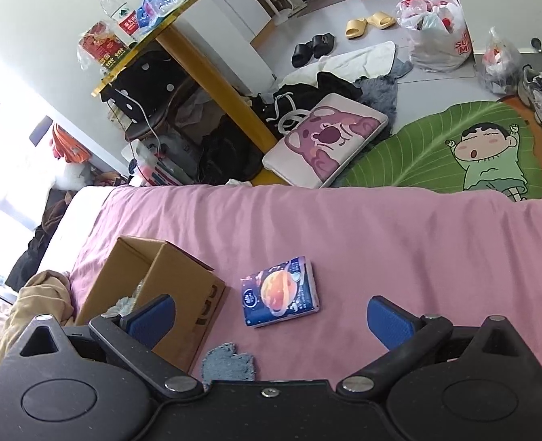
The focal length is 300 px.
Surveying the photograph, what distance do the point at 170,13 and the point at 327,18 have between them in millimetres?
1773

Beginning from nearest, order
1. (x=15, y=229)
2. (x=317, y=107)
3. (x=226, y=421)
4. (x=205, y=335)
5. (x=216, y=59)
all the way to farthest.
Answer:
(x=226, y=421), (x=205, y=335), (x=317, y=107), (x=216, y=59), (x=15, y=229)

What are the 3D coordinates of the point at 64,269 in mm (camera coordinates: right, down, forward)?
(-638, 149, 764)

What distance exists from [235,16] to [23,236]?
8.674 ft

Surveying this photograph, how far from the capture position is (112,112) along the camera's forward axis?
51.97 inches

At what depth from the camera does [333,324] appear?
0.23 meters

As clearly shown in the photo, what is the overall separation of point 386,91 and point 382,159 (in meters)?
0.35

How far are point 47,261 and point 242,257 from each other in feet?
3.66

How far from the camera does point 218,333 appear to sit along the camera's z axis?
302 millimetres

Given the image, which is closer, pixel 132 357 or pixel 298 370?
pixel 132 357

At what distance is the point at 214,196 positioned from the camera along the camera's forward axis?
1.426 feet

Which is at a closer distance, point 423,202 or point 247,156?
point 423,202

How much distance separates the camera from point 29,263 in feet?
5.82

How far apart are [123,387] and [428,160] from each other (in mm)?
893

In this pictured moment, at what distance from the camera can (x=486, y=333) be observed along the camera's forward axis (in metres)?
0.07

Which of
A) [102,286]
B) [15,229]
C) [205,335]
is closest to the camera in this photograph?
[205,335]

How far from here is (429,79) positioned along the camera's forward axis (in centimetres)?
93.2

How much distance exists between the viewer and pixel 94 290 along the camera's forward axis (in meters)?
0.35

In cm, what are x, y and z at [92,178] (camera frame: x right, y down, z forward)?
(-148.2, -35.6, 217.9)

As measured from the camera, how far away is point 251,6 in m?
2.13

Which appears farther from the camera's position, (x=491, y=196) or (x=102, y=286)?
(x=102, y=286)

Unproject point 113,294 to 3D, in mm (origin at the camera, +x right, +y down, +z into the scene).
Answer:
(-220, 103, 372)

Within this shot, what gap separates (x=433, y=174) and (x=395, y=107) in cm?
35.7
